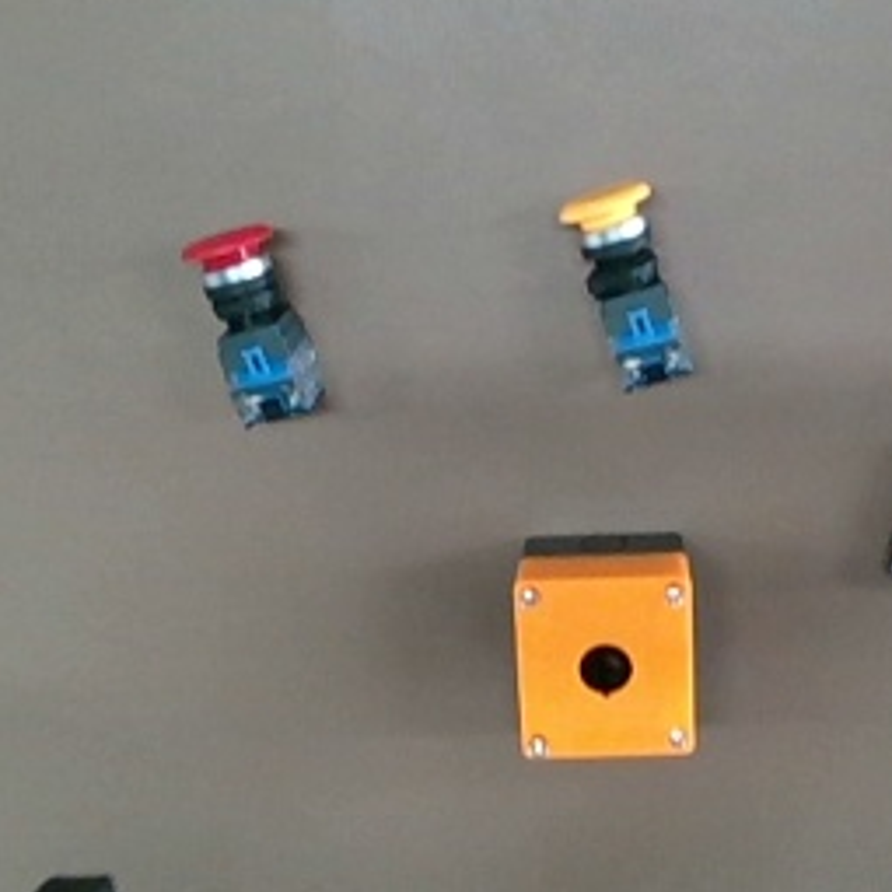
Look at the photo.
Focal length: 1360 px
Q: Drag the orange box @ (603, 599) horizontally toward the nearest side edge of the frame. Which of its sides is at the front, left or right?
A: left
B: right
A: B
Q: Sweeping your eyes across from the left edge, would the orange box @ (603, 599) be seen after or before the midpoint?
A: before
B: after
A: B
